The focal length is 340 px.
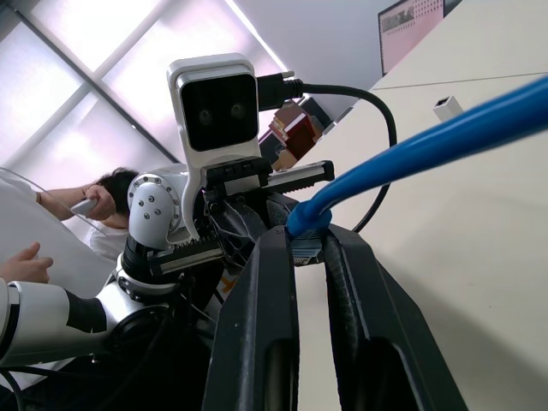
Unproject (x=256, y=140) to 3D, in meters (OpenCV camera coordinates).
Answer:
(-0.010, -0.039, 0.196)

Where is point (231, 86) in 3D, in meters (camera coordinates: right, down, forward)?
(-0.021, -0.062, 0.171)

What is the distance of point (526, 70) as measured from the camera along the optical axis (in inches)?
13.85

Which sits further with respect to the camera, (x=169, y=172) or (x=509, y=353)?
(x=169, y=172)

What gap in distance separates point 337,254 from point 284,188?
0.422ft

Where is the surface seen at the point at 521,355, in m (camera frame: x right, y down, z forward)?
(0.129, 0.077, 0.176)

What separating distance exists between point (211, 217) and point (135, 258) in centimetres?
18.5

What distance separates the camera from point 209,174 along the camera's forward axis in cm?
17.1

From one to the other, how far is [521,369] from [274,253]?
6.84 inches

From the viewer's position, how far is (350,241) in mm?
80

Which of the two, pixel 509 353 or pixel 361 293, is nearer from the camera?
pixel 361 293

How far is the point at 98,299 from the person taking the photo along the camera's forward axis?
1.165 ft

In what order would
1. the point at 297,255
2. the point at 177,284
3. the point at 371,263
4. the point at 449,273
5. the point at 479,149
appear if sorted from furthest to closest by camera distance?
1. the point at 177,284
2. the point at 449,273
3. the point at 297,255
4. the point at 371,263
5. the point at 479,149

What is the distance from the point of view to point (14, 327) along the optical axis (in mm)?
274

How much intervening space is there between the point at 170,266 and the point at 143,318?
0.555ft

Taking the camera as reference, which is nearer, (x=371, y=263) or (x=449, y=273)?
(x=371, y=263)

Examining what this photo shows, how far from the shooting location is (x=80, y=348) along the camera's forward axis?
0.321 metres

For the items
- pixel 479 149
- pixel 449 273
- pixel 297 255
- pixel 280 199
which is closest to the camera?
pixel 479 149

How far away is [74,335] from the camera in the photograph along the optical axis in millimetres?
312

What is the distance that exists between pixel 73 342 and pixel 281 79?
30.1 cm

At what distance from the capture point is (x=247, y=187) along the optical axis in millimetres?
180

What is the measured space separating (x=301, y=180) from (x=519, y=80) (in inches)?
11.83

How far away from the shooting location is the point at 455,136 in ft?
0.161
